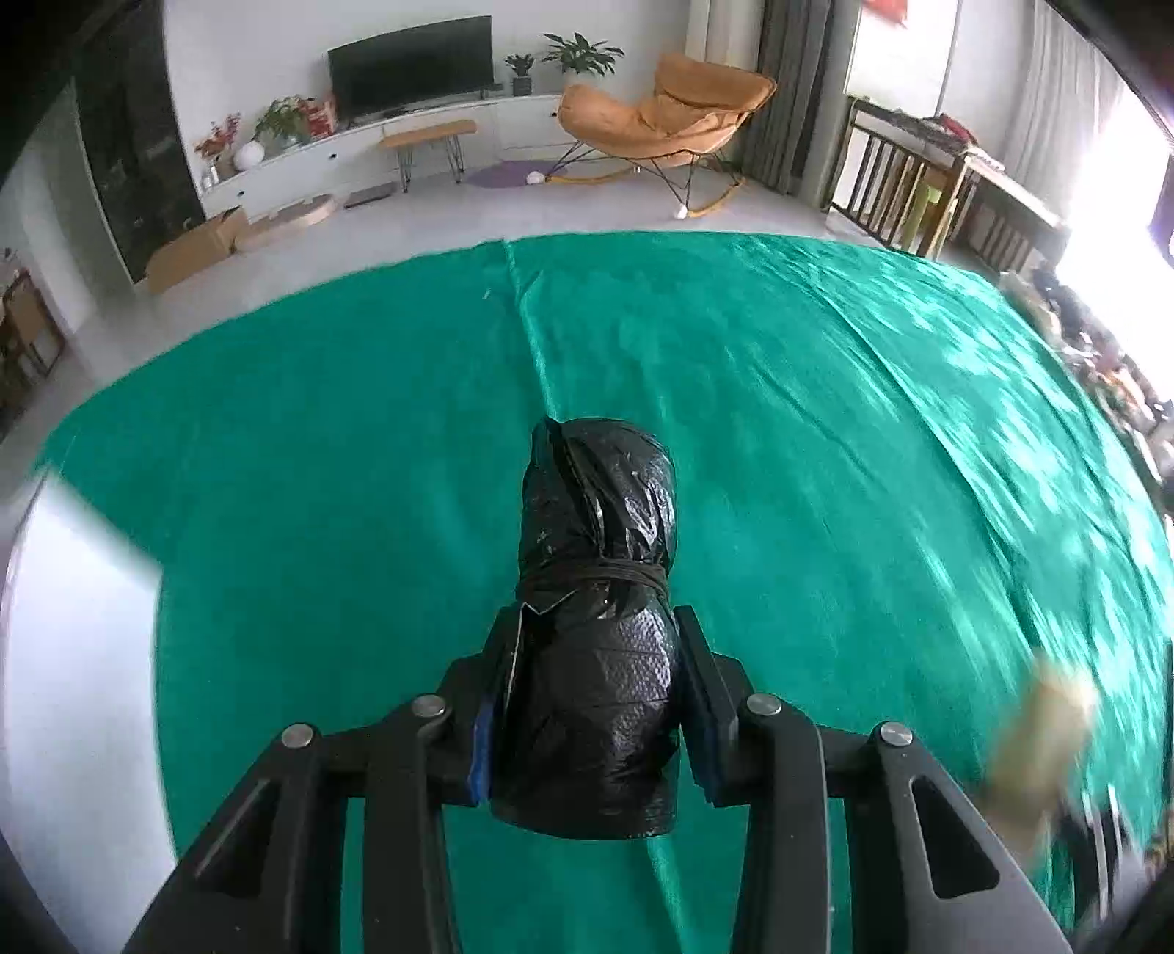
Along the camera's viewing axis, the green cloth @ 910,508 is 8 inches out.
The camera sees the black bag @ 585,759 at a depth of 3 inches.
